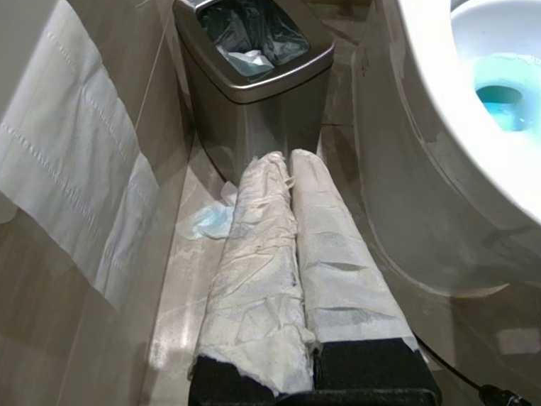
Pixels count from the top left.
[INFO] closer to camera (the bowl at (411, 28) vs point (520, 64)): The bowl at (411, 28).
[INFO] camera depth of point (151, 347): 728 mm.
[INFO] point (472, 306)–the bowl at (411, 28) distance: 500 mm.
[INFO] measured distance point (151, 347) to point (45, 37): 615 mm.
